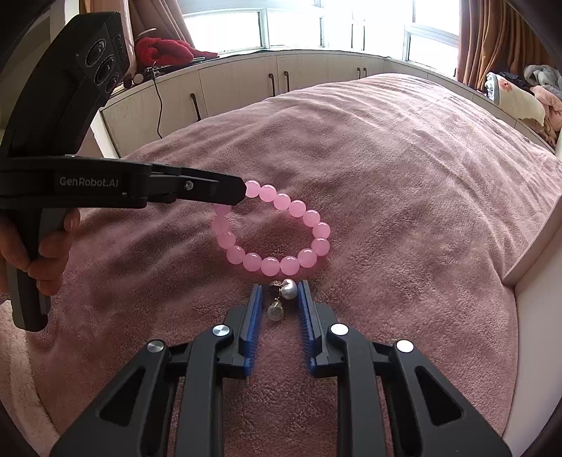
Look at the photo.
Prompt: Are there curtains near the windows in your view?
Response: Yes, there are brown curtains beside the windows.

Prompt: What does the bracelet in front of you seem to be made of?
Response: It seems to be made of round pink beads strung together, with small silvery charms.

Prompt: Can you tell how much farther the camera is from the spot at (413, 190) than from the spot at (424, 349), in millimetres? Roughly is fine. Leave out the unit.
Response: 70

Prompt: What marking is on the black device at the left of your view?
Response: The text "GenRobot.AI".

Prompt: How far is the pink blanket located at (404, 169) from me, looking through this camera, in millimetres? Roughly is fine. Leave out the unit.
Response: 171

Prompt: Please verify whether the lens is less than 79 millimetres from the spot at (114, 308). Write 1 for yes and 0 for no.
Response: 0

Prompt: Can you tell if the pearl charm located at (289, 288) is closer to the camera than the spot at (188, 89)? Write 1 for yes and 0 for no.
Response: 1

